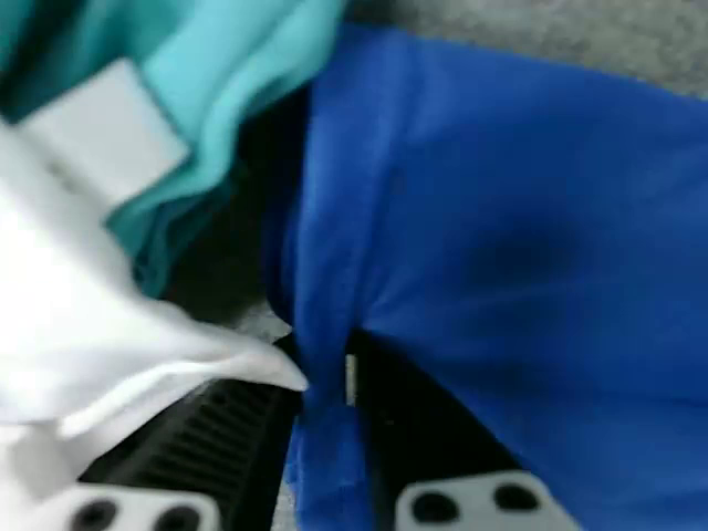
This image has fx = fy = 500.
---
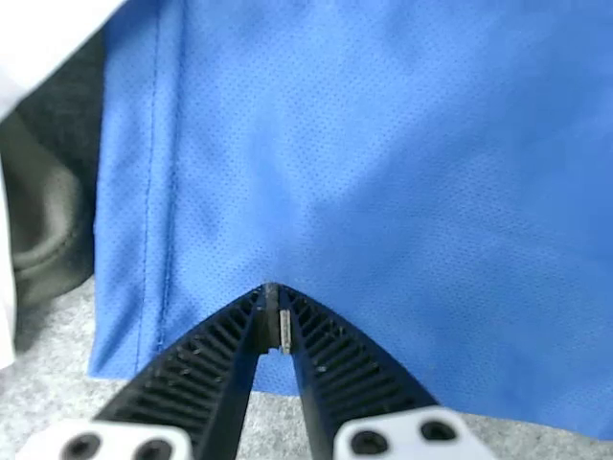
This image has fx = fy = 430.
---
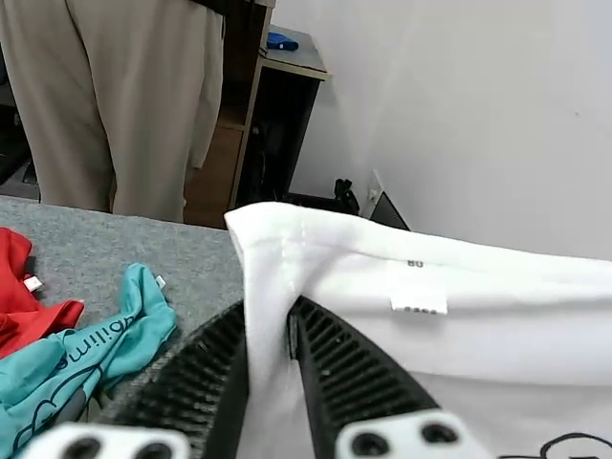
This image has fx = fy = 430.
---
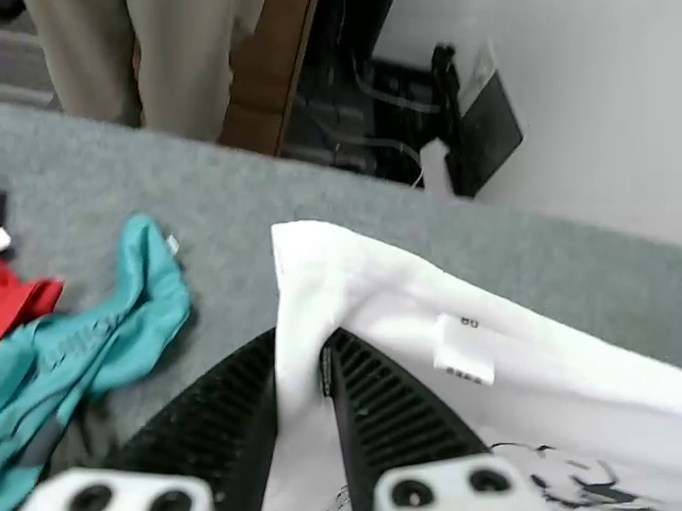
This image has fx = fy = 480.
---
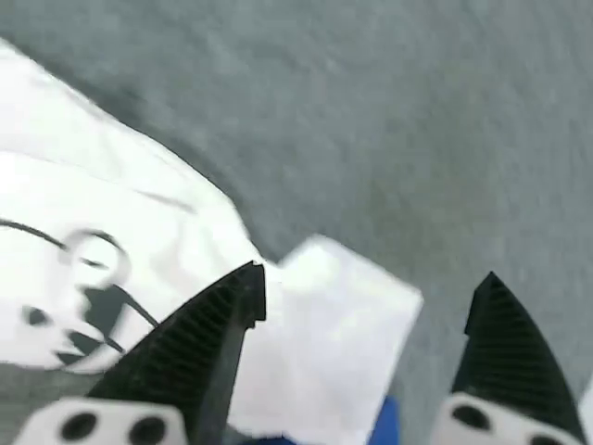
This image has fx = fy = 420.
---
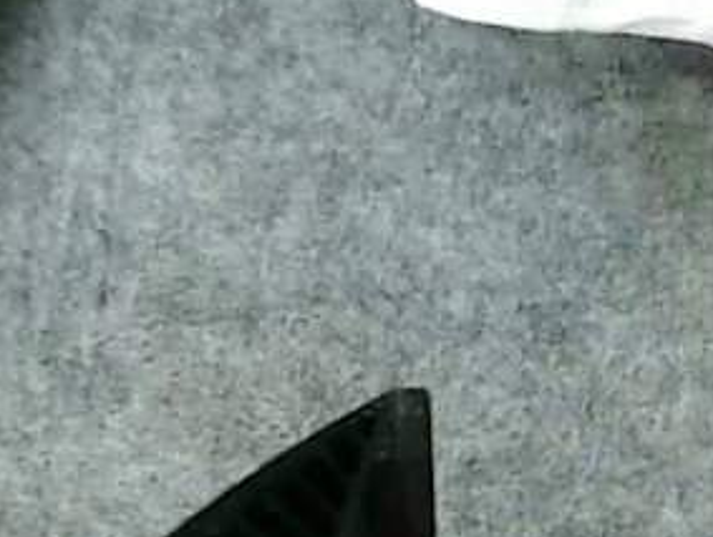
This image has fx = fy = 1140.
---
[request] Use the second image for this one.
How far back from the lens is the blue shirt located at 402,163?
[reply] 14 centimetres
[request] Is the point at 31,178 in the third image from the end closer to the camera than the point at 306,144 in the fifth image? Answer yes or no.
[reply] no
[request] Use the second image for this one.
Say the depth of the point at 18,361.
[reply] 14 centimetres
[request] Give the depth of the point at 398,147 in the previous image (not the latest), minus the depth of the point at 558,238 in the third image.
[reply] -55 centimetres
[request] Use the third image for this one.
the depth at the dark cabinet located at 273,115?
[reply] 142 centimetres
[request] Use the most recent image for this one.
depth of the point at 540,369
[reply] 18 centimetres
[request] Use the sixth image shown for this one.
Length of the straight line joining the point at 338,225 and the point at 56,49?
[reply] 5 centimetres
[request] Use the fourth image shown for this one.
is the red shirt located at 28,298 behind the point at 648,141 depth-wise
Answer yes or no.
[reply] no
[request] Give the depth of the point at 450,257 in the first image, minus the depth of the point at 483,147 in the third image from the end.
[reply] -103 centimetres
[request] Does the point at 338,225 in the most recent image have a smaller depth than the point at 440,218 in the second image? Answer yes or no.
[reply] no
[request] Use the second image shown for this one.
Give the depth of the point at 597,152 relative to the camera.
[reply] 15 centimetres
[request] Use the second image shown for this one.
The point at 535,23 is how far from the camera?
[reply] 14 centimetres
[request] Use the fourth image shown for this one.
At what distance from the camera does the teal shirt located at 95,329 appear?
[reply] 38 centimetres
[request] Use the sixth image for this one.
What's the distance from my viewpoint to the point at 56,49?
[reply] 18 centimetres
